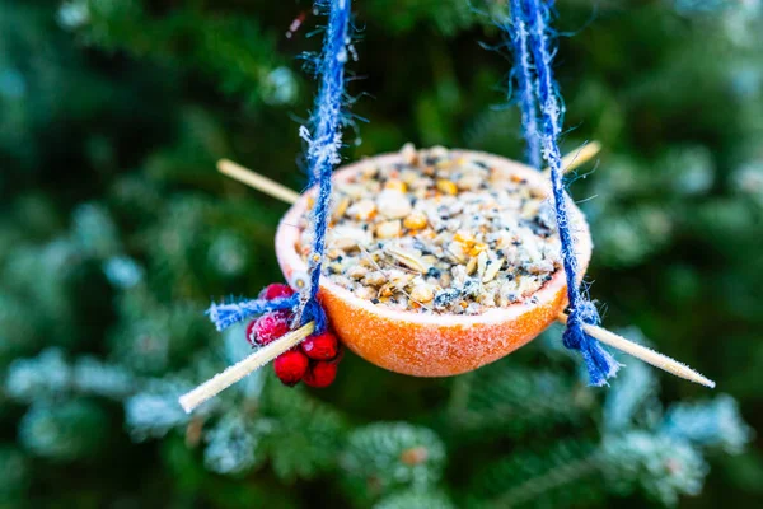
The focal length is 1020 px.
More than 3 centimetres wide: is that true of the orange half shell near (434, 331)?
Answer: Yes
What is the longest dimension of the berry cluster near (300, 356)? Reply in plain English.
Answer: About 2.9 centimetres, I think.
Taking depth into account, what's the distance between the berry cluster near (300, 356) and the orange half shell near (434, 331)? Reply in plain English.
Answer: I get 3.8 centimetres.
